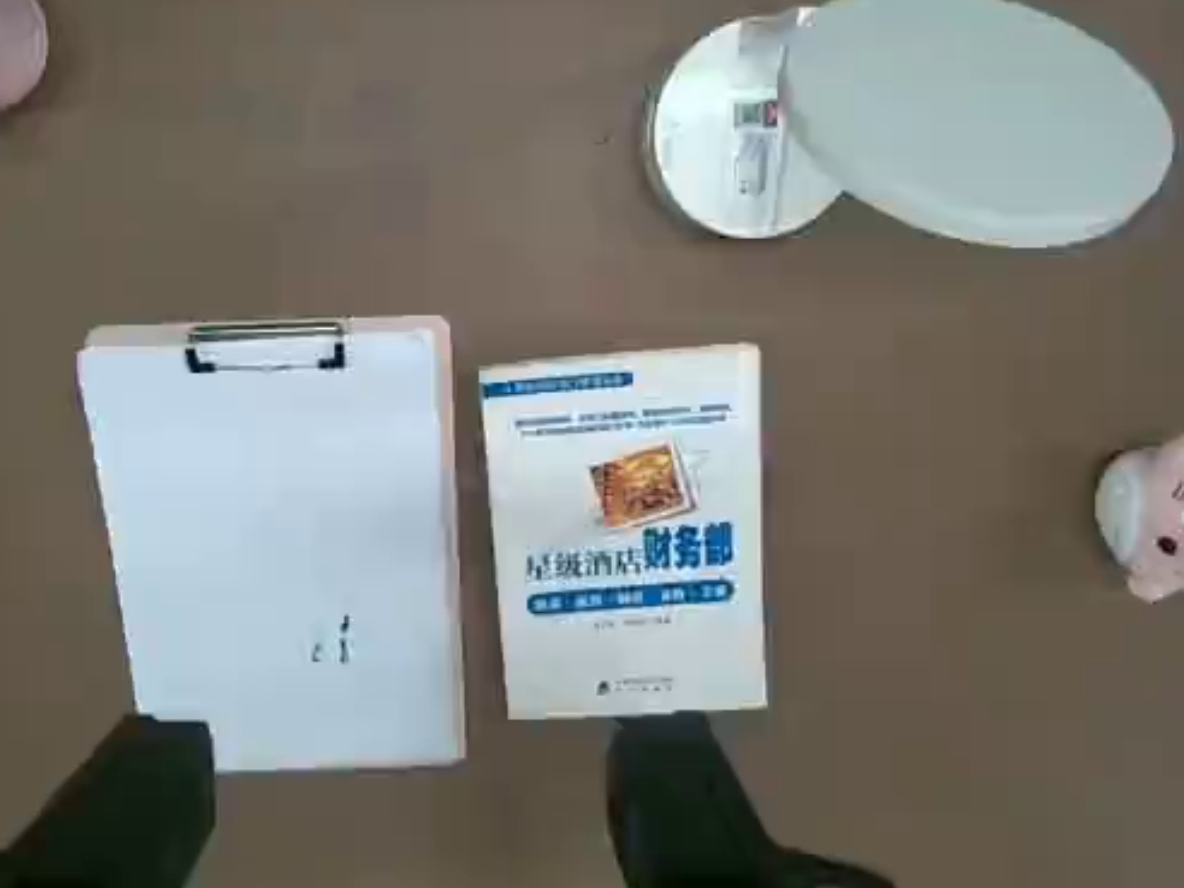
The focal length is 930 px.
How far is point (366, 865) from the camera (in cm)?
66.6
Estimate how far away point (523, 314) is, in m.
0.57
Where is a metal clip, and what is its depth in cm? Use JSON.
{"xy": [268, 333], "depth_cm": 56.4}
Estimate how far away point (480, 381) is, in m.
0.56
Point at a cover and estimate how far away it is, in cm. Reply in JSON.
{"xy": [626, 530], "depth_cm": 58.9}
